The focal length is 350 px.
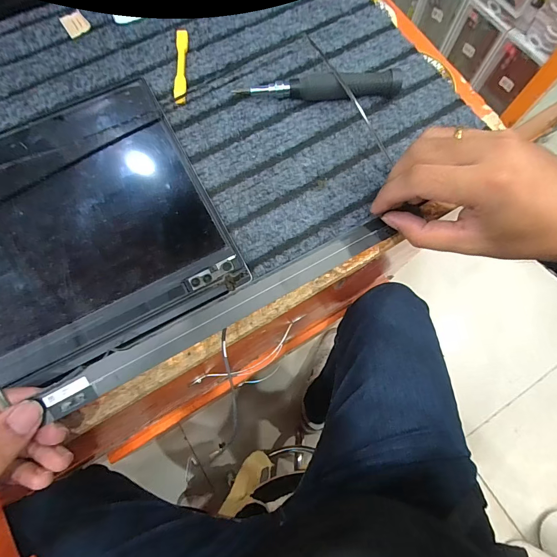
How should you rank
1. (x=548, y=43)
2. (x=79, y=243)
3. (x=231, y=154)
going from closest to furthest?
(x=79, y=243) < (x=231, y=154) < (x=548, y=43)

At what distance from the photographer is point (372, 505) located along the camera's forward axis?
13.60 inches

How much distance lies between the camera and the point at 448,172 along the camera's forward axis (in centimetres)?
21.1

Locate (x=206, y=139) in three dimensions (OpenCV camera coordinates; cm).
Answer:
(-6.2, -12.0, 29.9)

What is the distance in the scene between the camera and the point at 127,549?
40.7 cm

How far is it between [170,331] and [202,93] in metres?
0.219

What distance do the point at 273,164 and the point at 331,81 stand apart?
0.087 metres

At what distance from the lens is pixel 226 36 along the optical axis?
33.1 cm

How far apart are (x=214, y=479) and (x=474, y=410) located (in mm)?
760

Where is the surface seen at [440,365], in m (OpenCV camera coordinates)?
(0.231, 0.123, 0.492)

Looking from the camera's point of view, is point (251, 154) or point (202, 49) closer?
point (251, 154)

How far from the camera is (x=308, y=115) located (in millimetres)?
307

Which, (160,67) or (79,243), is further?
(160,67)

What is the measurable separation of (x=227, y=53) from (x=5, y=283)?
273mm

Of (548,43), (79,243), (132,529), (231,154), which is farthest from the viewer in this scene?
(548,43)

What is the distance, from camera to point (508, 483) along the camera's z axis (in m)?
0.936

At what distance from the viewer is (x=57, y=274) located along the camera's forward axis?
0.848 feet

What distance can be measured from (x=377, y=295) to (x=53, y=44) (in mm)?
490

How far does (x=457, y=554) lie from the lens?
0.297 metres

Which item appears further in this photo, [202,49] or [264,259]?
[202,49]

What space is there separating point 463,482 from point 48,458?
44.0 centimetres

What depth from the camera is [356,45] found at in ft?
1.084

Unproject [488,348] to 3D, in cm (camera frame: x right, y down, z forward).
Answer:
(61.9, 20.7, 101.8)
